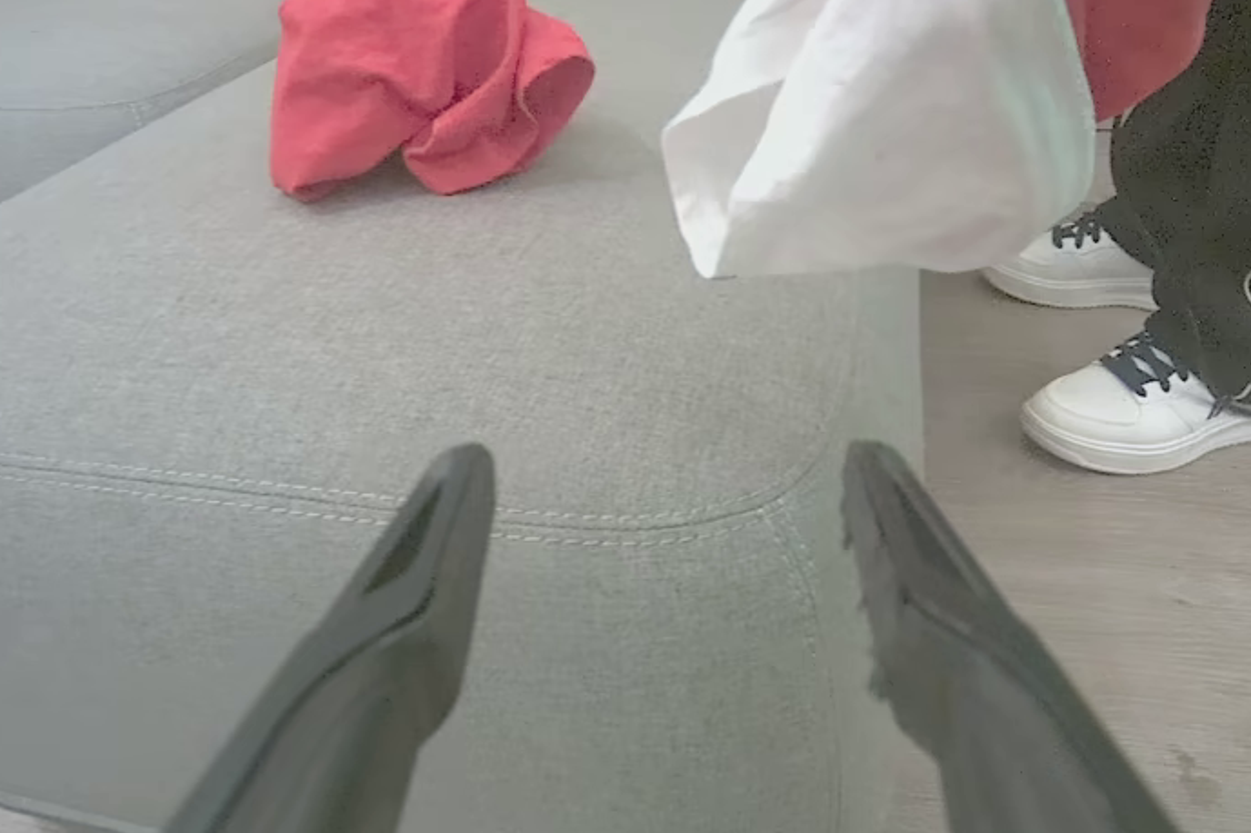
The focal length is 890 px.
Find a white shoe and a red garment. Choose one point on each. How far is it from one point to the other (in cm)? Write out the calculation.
White shoe: pixel (1122, 420), depth ≈ 77.7 cm
Red garment: pixel (436, 75), depth ≈ 39.6 cm
Gap in the image plane ≈ 52.3 cm
Depth gap = 77.7 − 39.6 = 38.1 cm
Straight-line distance = √(gap in the image plane² + depth gap²) = √(52.3² + 38.1²) = 64.7 cm
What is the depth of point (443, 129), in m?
0.406
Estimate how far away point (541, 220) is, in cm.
40.8
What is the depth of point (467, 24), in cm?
39.3
